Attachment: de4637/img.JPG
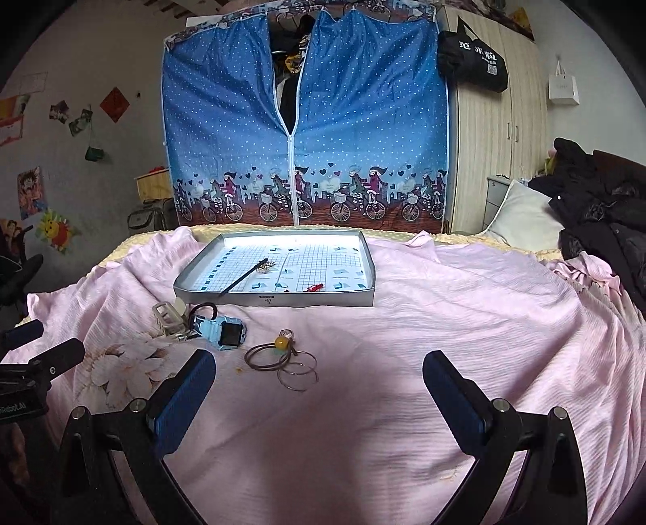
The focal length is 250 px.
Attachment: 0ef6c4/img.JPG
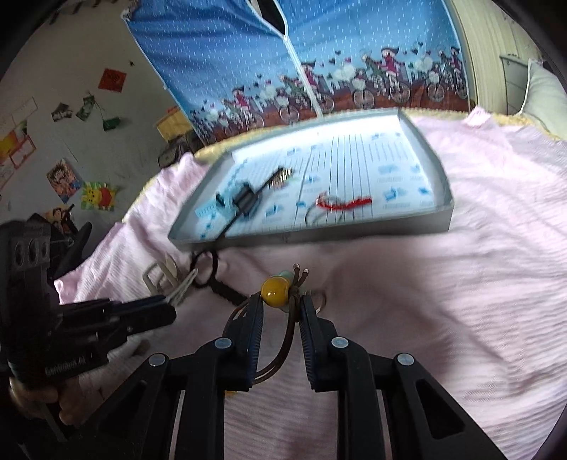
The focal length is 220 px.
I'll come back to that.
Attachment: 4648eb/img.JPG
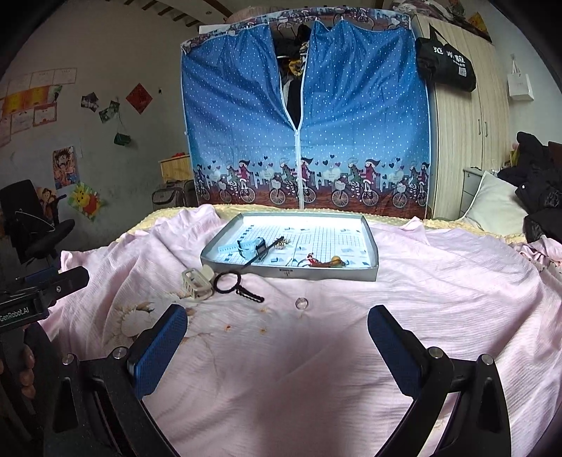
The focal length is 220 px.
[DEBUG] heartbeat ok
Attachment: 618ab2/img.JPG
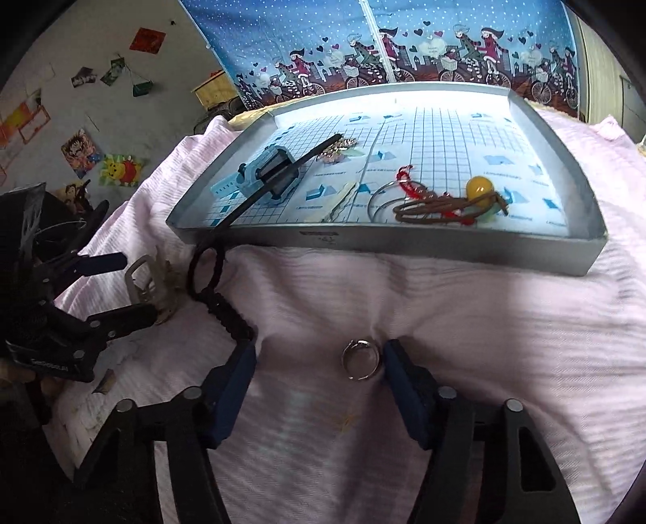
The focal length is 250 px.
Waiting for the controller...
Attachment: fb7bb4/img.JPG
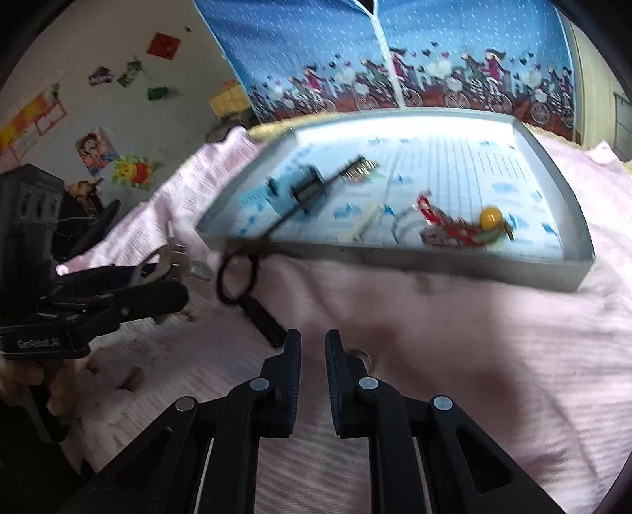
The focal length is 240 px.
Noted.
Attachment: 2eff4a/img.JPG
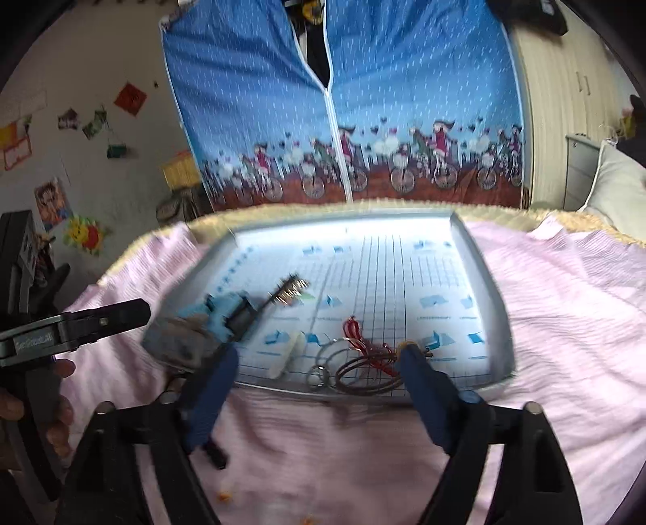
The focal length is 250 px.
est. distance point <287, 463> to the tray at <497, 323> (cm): 19
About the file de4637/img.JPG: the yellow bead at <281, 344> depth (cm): 30
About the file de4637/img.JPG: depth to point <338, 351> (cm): 29
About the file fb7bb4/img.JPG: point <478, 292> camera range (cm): 12
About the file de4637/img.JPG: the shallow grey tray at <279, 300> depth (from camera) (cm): 37
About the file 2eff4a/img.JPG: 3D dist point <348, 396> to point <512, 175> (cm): 108
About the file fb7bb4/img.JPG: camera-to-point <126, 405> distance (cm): 11
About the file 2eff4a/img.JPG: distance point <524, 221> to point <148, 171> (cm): 263
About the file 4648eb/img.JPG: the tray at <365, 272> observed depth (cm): 35
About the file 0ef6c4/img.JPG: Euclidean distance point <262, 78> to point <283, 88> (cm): 11
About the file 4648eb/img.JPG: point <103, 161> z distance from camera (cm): 153
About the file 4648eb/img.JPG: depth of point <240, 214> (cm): 61
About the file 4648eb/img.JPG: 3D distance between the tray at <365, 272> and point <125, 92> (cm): 284
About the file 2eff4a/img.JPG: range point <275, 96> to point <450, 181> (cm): 76
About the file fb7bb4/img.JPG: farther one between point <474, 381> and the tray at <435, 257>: tray at <435, 257>
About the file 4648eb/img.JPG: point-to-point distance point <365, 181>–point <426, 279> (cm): 87
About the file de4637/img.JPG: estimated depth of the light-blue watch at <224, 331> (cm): 29
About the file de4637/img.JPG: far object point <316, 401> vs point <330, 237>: point <330, 237>
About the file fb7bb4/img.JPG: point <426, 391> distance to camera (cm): 10
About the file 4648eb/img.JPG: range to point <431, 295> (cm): 29
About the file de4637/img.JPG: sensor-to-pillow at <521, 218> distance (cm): 64
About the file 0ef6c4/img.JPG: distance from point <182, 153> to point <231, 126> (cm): 41
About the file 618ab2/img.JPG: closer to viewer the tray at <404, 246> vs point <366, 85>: tray at <404, 246>
